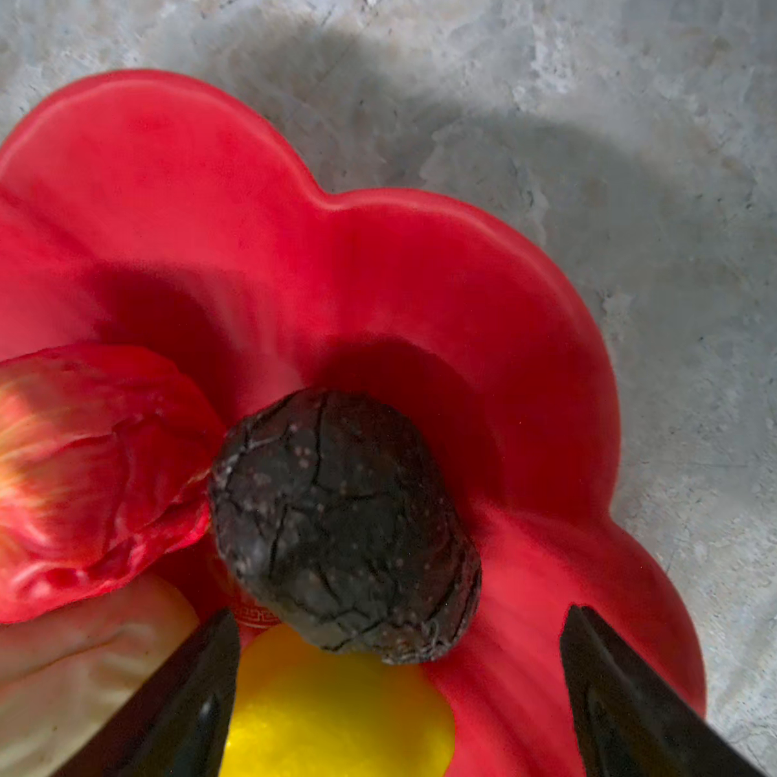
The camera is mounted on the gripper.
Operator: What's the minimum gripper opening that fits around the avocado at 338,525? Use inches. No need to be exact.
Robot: My estimate is 2 in.
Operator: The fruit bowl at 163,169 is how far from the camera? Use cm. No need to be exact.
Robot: It's roughly 10 cm from the lens.
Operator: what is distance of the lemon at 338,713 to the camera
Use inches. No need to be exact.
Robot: Maybe 4 in.
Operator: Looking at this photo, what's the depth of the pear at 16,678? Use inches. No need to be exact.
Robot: I'd say 4 in.
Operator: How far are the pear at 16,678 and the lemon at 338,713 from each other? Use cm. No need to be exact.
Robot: ~8 cm
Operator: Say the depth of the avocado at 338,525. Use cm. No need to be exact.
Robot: Roughly 10 cm from the viewpoint.
